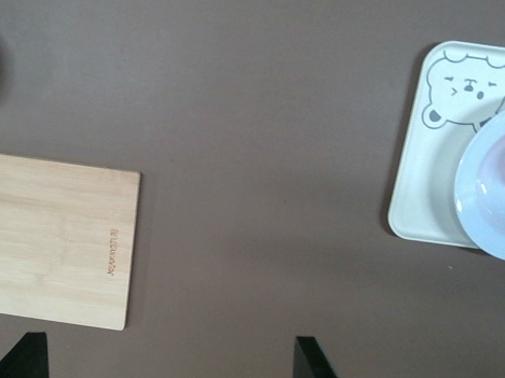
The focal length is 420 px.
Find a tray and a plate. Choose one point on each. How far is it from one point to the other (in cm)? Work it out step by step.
Tray: pixel (468, 81), depth: about 54.8 cm
Plate: pixel (497, 208), depth: about 57.8 cm
Gap in the image plane: about 17.9 cm
Depth gap = 57.8 - 54.8 = 3.0 cm
Straight-line distance = sqrt(gap in the image plane^2 + depth gap^2) = sqrt(17.9^2 + 3.0^2) = 18.1 cm
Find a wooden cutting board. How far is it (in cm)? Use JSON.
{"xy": [44, 228], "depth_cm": 59.1}
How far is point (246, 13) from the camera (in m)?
0.540
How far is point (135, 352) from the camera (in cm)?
63.8
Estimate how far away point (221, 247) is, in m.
0.603
